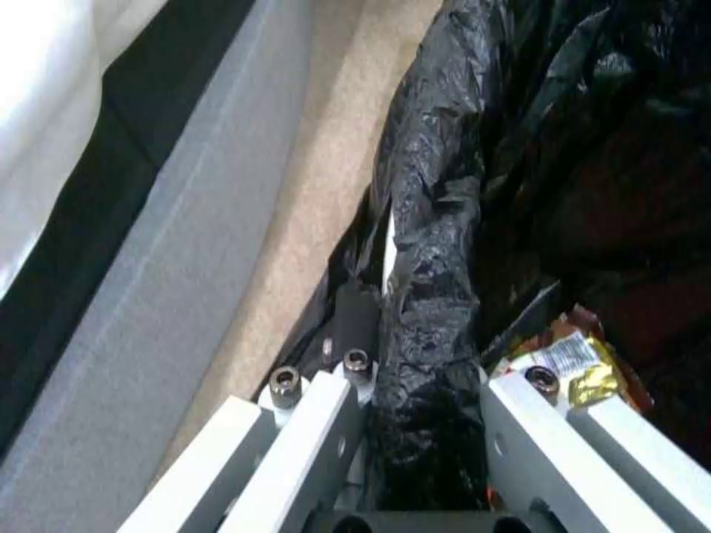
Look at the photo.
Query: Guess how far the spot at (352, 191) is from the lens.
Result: 59.8 cm
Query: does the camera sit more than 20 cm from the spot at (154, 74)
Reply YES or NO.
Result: YES
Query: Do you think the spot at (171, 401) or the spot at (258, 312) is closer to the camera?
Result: The spot at (171, 401)
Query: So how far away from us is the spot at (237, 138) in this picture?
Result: 49.9 cm
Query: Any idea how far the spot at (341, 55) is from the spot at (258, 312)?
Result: 45.5 cm
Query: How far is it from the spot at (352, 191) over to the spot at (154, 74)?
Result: 30.4 cm
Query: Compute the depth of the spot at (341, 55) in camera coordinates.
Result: 75.5 cm
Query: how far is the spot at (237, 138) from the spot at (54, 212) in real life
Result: 23.4 cm
